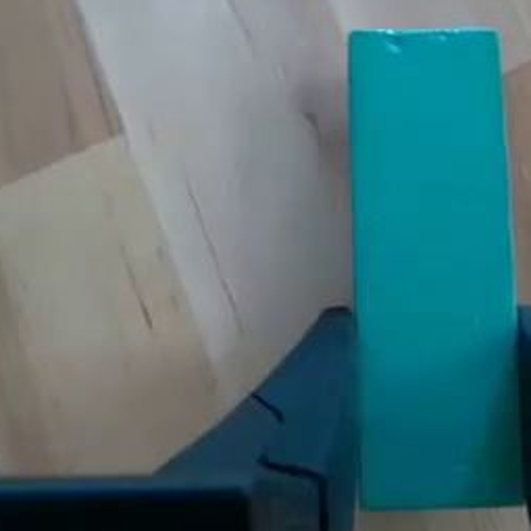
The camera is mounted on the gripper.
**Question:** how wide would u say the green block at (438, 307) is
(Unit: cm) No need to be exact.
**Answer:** 2 centimeters

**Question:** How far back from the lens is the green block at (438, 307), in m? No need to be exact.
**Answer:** 0.10 meters

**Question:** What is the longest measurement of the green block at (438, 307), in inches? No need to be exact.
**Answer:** 3 inches

